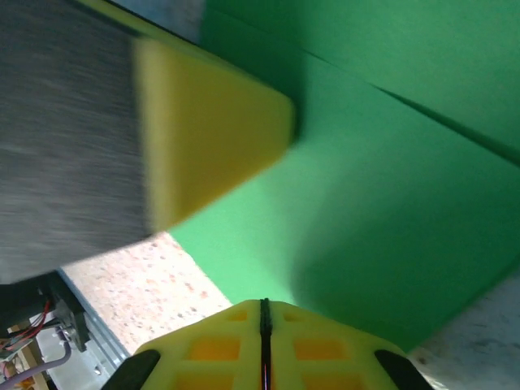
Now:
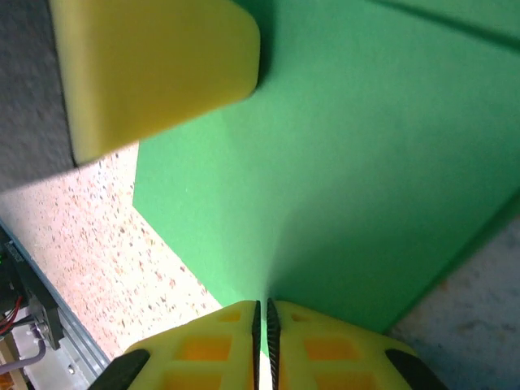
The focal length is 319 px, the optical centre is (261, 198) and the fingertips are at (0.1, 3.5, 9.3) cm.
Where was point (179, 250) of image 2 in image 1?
[211, 265]
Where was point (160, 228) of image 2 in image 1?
[193, 246]
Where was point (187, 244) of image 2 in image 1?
[218, 260]
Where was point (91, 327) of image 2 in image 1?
[118, 332]
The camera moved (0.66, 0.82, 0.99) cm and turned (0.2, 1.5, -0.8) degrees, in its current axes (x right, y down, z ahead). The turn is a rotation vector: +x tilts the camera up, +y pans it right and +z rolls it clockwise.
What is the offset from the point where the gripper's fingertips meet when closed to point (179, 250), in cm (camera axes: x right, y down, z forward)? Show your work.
Match in image 1: (211, 265)
Lens distortion: small
Corrected for the turn = (211, 265) rotated by (-0.2, -1.5, 0.8) degrees = (201, 266)
Disparity in x = 201 − 179 = 22 px
Pixels from centre = 201 − 261 = -60 px
Depth = (focal length × move right − pixels from centre × move ahead) / disparity = (319 × 0.66 − (-60) × 0.99) / 22 = (210.54 − (-59.4)) / 22 = 269.94 / 22 = 12.3 cm
Right of the camera = (x − centre x) × depth / focal length = (179 − 261) × 12.3 / 319 = -3.2 cm
Down from the camera = (y − centre y) × depth / focal length = (250 − 198) × 12.3 / 319 = 2.0 cm
From the fingertips = (right, down, depth) − fingertips = (-3.2, 2.0, 12.3) − (0.1, 3.5, 9.3) = (-3.3, -1.5, 3.0) cm
Between the fingers? no
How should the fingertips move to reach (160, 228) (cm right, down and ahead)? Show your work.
Match in image 1: (193, 246)
Lens distortion: small
Corrected for the turn = (193, 246) rotated by (-0.2, -1.5, 0.8) degrees = (184, 246)
Disparity in x = 184 − 160 = 24 px
Pixels from centre = 184 − 261 = -77 px
Depth = (focal length × move right − pixels from centre × move ahead) / disparity = (319 × 0.66 − (-77) × 0.99) / 24 = (210.54 − (-76.23)) / 24 = 286.77 / 24 = 11.9 cm
Right of the camera = (x − centre x) × depth / focal length = (160 − 261) × 11.9 / 319 = -3.8 cm
Down from the camera = (y − centre y) × depth / focal length = (228 − 198) × 11.9 / 319 = 1.1 cm
From the fingertips = (right, down, depth) − fingertips = (-3.8, 1.1, 11.9) − (0.1, 3.5, 9.3) = (-3.9, -2.4, 2.6) cm
Between the fingers? no
